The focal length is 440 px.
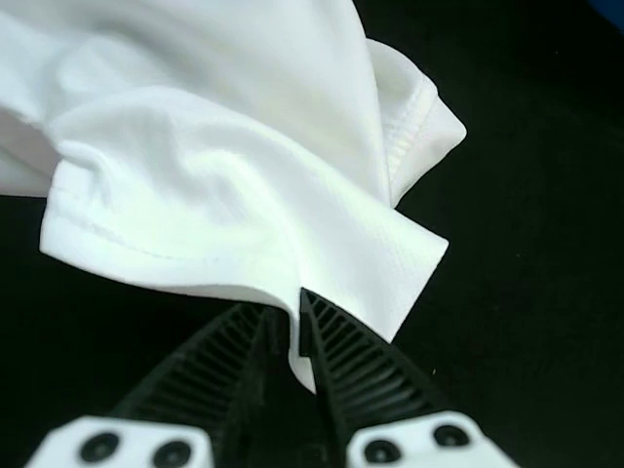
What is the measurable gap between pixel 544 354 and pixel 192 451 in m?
0.186

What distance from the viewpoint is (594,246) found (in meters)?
0.206

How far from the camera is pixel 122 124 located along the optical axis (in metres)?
0.134

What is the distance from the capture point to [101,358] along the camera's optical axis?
177 millimetres

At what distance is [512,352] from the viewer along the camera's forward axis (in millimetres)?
205

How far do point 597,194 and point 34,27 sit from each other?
0.236m

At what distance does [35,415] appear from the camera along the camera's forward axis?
0.176 m

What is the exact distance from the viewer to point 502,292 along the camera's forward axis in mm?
201

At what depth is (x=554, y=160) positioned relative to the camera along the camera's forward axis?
200 mm

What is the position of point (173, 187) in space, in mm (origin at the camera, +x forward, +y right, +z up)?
(137, -47, 15)

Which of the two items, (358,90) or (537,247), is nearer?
(358,90)

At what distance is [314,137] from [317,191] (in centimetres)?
2.2

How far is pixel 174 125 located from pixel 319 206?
0.052 m

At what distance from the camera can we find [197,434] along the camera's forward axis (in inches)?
2.95

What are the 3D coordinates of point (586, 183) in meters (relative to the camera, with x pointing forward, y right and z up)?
(0.203, 0.121, 0.023)

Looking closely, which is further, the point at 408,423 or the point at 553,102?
the point at 553,102

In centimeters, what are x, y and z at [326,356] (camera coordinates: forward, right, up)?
(10.1, 0.1, -2.8)

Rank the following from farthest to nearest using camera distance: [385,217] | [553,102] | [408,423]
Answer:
[553,102], [385,217], [408,423]

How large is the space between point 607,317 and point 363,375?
0.173 metres

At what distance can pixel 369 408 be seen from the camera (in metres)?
0.086

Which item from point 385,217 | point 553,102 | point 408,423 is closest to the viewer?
point 408,423

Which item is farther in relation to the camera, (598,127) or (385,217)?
(598,127)

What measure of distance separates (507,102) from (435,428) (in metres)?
0.160
